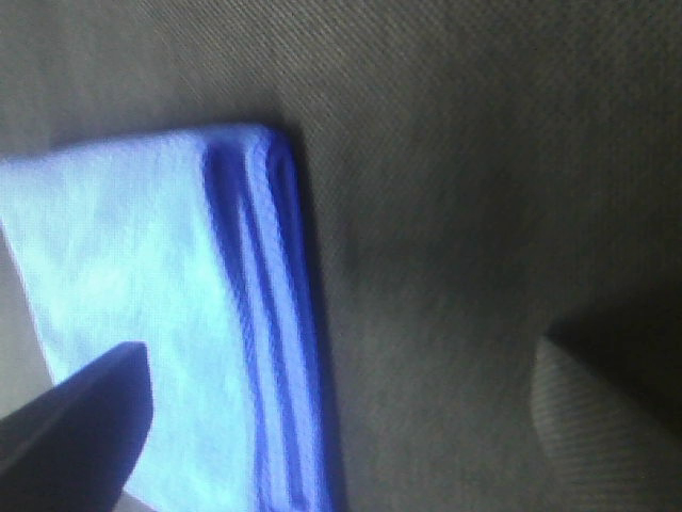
In camera coordinates, the point at (145, 491) has a depth of 8.0 in.
The 3D distance between the point at (420, 406) and the point at (288, 256) comes to 1.9 in.
The point at (288, 256) lies at roughly 5.2 in from the camera.
Of the point at (10, 81) and the point at (295, 197), nearest the camera position is the point at (295, 197).
Comparing how far the point at (617, 90) and the point at (420, 406) are from the camera, the nearer is the point at (617, 90).
